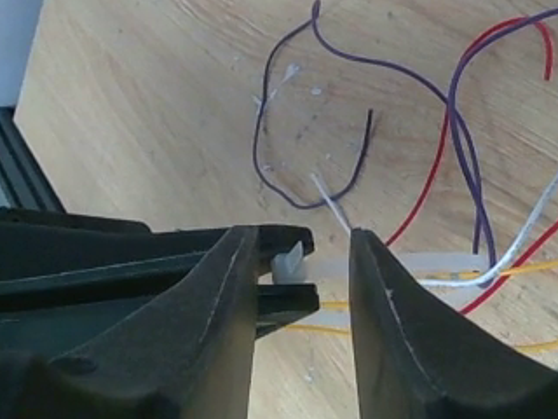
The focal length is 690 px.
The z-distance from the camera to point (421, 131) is 10.9 inches.
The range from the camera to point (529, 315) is 9.3 inches.
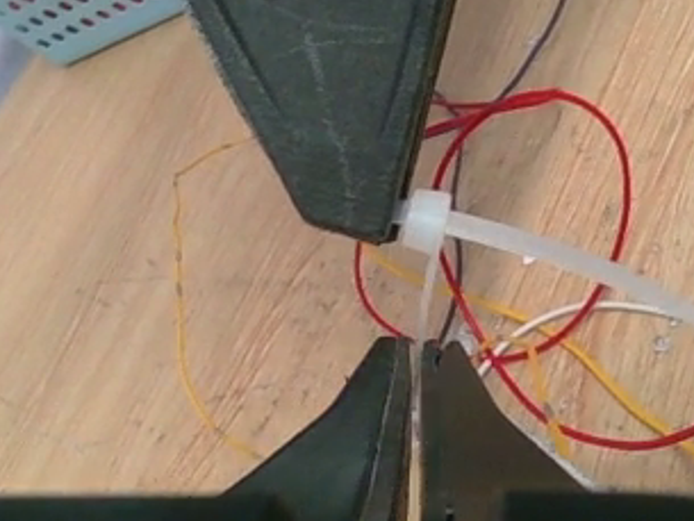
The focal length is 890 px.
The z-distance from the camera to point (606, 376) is 9.1 inches.
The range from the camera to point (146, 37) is 20.9 inches.
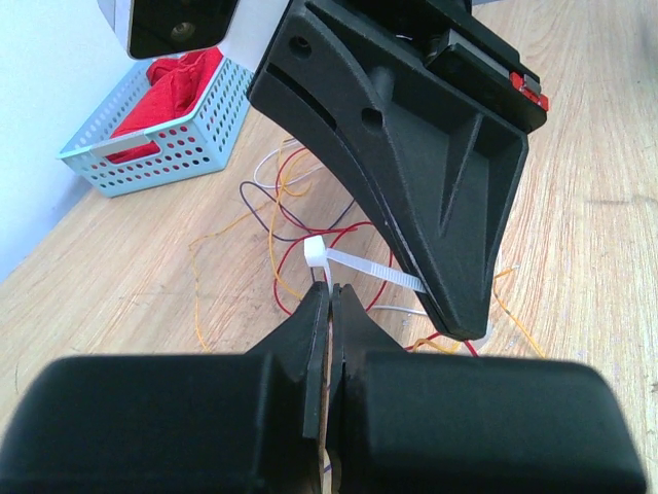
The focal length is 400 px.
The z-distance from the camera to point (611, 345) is 8.9 inches.
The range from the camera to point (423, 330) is 10.6 inches.
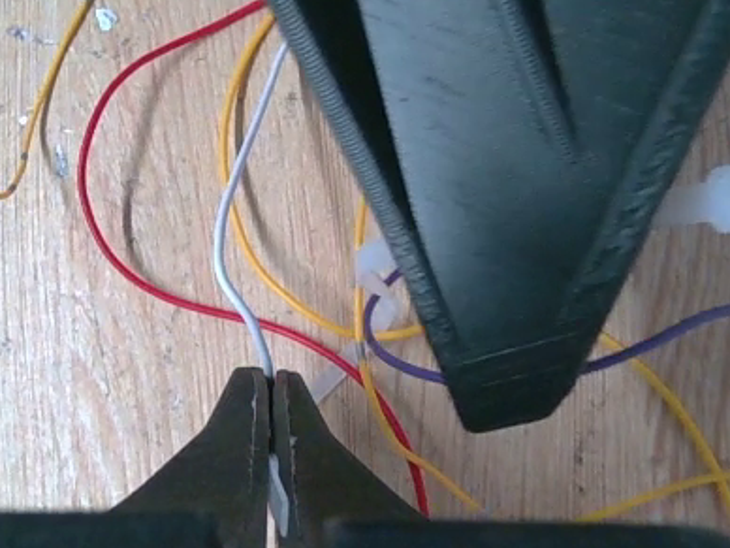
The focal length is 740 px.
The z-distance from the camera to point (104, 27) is 7.4 inches.
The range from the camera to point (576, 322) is 3.5 inches.
